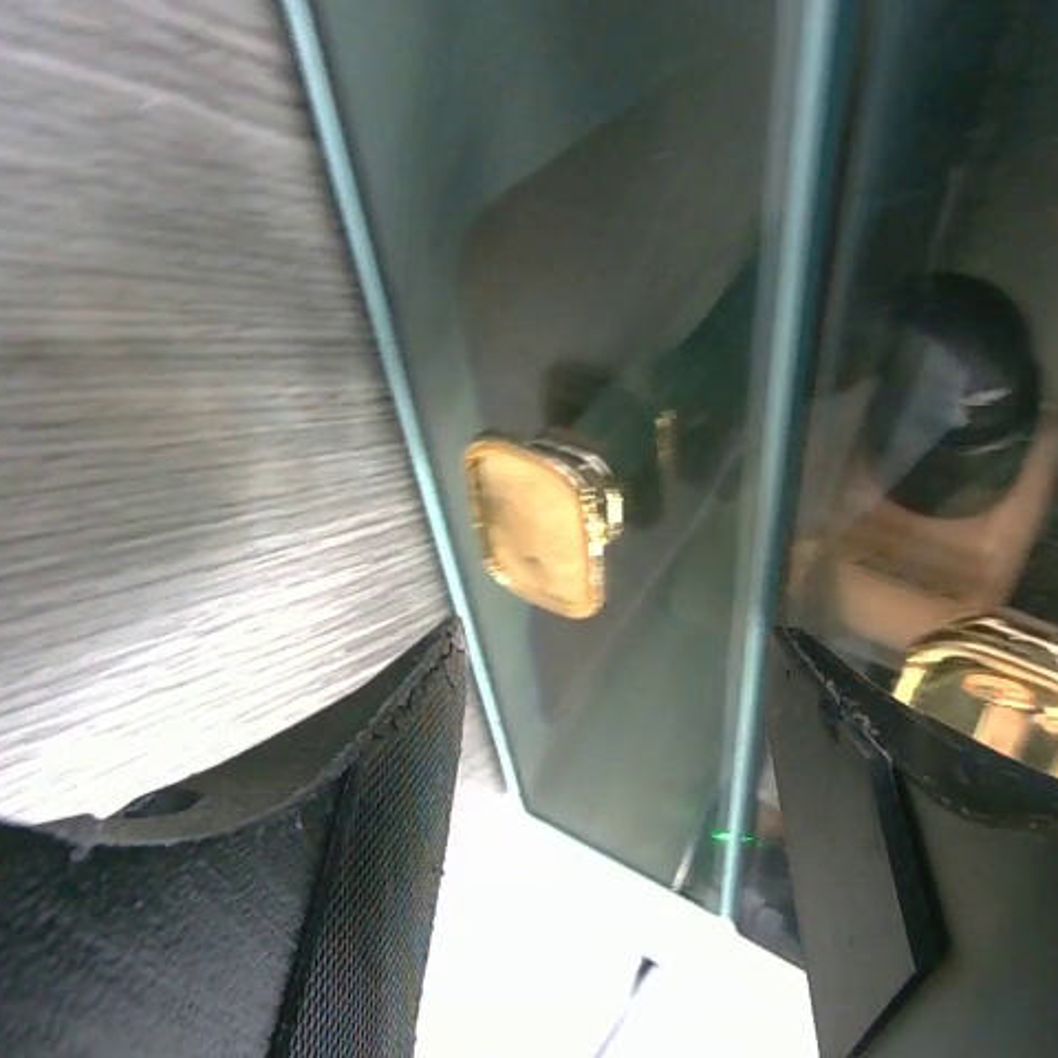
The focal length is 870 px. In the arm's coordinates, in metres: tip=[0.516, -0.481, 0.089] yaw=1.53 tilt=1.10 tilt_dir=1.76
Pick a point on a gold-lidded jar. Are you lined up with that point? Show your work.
Gold-lidded jar: pixel (997, 677)
Where the gripper would land if it went straight down: (551, 613)
Error right in the image ≈ -0.003 m
Error up in the image ≈ 0.021 m (as if seen from straight overhead; perspective puts the point's pixel below the landing spot)
Image right, in the arm's axes = (cos(yaw), sin(yaw)) = (cos(1.53), sin(1.53)) = (0.041, 0.999)
Image up, in the arm's axes = (-sin(yaw), cos(yaw)) = (-0.999, 0.041)
Move = error right * image right + error up * image up = -0.003 * (0.041, 0.999) + 0.021 * (-0.999, 0.041) = (-0.021, -0.002) m
Goal = tip + move = (0.516, -0.481) + (-0.021, -0.002) = (0.495, -0.483) m
Distance to move = sqrt((-0.021)^2 + (-0.002)^2) = 0.021 m
Lined up (within 0.02 m)? 0.021 >= 0.02, so no
